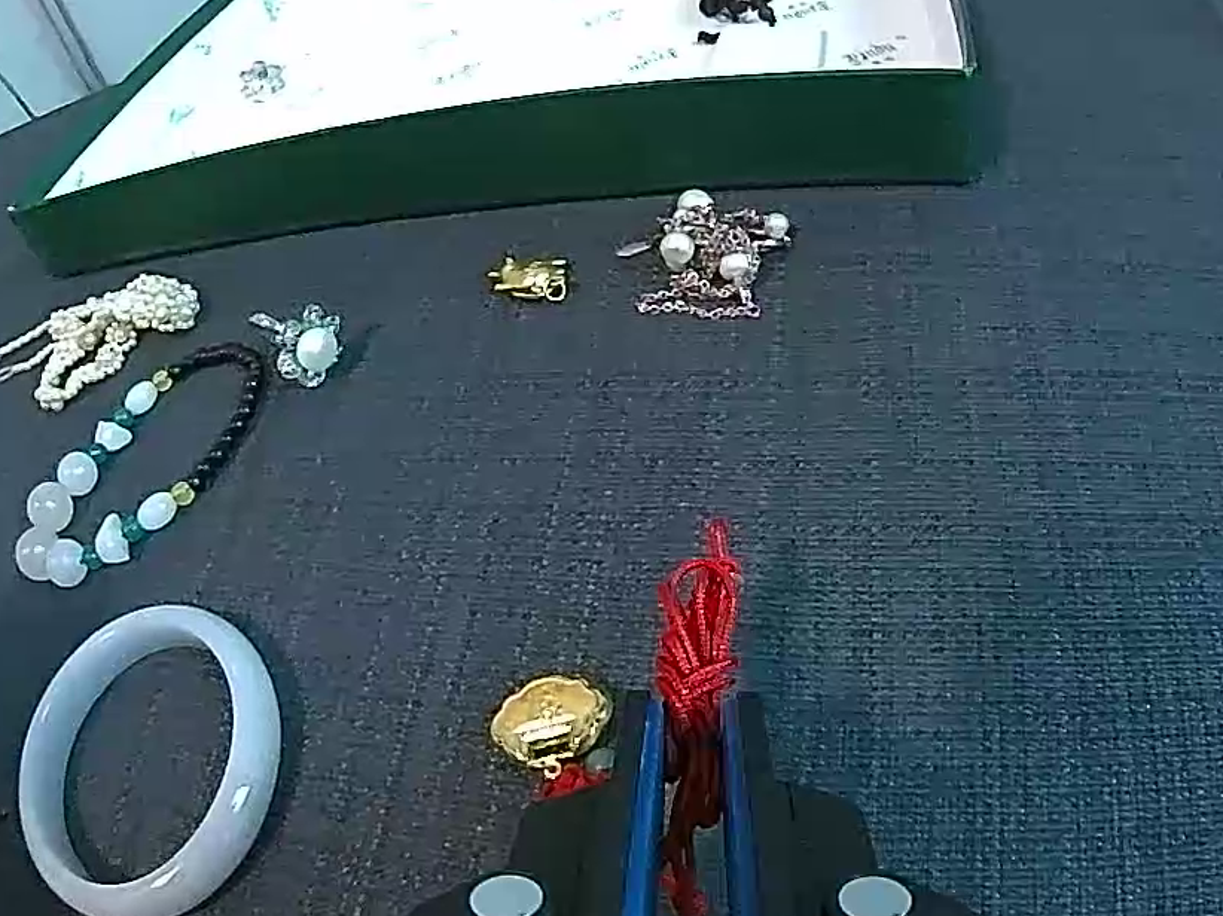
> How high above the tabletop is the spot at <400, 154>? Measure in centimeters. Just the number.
2.4
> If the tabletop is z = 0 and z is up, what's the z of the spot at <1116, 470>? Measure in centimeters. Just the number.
0.0
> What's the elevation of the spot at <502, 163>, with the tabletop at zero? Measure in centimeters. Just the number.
1.6
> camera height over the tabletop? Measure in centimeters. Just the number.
14.4
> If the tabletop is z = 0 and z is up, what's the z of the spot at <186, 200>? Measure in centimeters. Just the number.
2.2
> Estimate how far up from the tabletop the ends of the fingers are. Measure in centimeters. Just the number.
1.9
